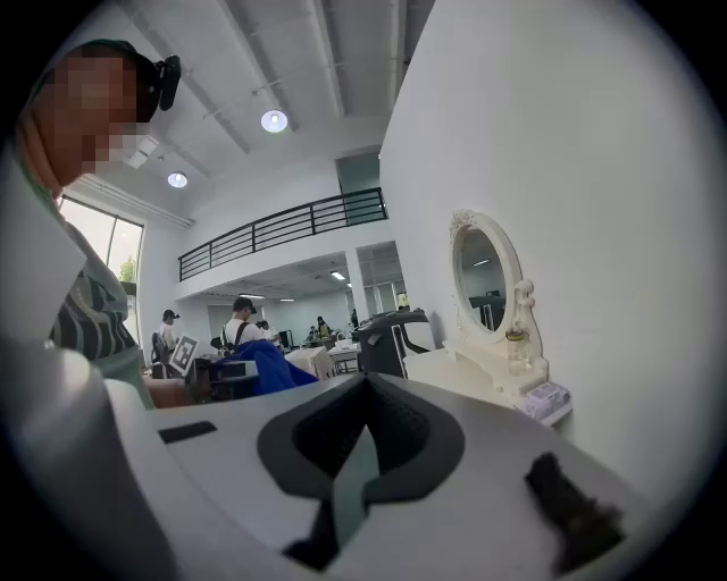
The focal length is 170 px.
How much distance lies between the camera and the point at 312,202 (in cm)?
340.5

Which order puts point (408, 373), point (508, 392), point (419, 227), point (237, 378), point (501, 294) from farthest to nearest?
point (419, 227) > point (408, 373) > point (501, 294) > point (508, 392) > point (237, 378)

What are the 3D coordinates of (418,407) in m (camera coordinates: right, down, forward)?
(0.023, 0.050, 0.063)

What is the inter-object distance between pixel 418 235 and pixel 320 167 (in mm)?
3434

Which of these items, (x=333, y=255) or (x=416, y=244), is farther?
(x=333, y=255)

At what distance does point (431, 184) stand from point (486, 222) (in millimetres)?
729

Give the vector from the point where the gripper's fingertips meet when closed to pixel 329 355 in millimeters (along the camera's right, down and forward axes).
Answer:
(-598, 1089, 2730)

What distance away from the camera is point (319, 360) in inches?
92.52

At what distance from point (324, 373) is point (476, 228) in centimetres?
241.8

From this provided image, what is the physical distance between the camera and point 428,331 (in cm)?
142.6

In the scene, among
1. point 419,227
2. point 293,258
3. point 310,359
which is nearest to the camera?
point 419,227

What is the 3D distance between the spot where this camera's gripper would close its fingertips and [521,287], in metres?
0.676

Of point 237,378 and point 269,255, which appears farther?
point 269,255

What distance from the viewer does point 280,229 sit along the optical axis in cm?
339.7

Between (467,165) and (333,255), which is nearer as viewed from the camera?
(467,165)

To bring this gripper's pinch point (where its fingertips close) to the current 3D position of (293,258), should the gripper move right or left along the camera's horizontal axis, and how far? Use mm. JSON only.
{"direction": "left", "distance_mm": 1394}

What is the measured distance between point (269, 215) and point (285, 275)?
1447mm

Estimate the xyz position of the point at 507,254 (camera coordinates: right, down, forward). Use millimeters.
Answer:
(529, -131, 526)

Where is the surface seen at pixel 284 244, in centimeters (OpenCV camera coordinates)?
(-164.0, -93.0, 326.1)

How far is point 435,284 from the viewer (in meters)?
1.466

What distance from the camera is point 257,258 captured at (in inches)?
128.60

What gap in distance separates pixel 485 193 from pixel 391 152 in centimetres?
186.2

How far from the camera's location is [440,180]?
971 mm

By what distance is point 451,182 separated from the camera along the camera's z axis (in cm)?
84.9

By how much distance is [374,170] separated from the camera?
3751 mm

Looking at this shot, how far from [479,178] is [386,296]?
15.971 feet

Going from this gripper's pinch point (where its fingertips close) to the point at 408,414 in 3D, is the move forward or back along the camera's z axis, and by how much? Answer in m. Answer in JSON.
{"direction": "back", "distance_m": 0.042}
